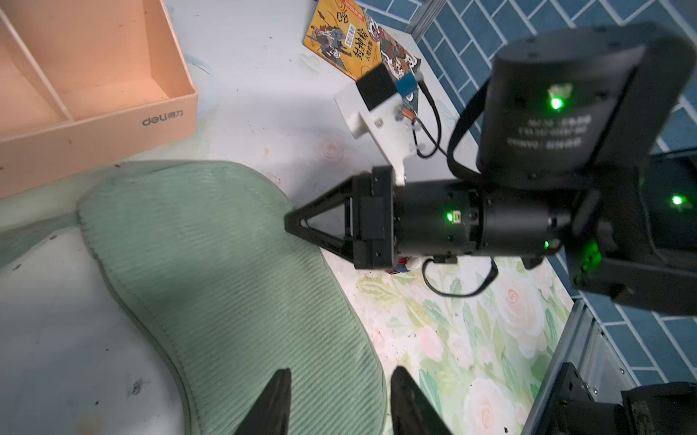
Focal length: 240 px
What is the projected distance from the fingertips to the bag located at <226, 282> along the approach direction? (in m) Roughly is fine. 0.09 meters.
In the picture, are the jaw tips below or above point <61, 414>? In the picture, the jaw tips are above point <61, 414>.
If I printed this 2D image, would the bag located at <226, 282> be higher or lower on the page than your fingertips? In the 2D image, the bag located at <226, 282> appears higher than the fingertips.
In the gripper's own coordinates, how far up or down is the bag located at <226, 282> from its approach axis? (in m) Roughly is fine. Go 0.03 meters down.
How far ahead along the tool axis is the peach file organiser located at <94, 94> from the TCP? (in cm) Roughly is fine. Roughly 16 centimeters.
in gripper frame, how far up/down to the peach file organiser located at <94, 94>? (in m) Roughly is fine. Shift 0.09 meters up.
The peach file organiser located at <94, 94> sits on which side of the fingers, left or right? I'm going with left.
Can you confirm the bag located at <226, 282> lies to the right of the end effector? No.
